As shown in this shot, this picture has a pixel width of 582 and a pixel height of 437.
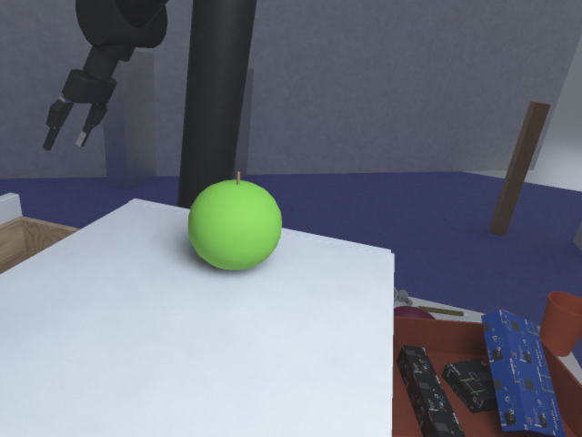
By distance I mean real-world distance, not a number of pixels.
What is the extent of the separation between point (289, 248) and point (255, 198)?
93 millimetres

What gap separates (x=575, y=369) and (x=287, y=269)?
2.424 feet

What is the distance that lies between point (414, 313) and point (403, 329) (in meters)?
0.11

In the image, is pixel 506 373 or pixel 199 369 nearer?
pixel 199 369

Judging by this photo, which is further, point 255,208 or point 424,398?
point 424,398

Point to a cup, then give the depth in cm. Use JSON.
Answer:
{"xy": [562, 322], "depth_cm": 79.7}

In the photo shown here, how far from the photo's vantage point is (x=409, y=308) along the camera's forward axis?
87.1 centimetres

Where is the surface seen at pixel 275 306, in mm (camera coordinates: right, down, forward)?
(-11, 67, 317)

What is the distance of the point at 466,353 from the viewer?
797mm

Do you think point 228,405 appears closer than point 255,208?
Yes

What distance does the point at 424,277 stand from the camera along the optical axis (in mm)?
2514

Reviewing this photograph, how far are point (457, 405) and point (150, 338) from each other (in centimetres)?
59.3

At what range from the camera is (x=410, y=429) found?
2.050 feet

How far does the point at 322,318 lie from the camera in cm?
30.9

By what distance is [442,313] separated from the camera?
3.014ft

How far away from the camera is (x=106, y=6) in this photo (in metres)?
0.71

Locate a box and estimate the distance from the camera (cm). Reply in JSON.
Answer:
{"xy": [472, 384], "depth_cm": 68.2}

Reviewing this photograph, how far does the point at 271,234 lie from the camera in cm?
33.3

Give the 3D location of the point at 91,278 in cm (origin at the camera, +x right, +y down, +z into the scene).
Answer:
(-15.6, 4.7, 32.4)

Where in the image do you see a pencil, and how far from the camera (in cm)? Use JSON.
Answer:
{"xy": [444, 311], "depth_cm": 91.6}
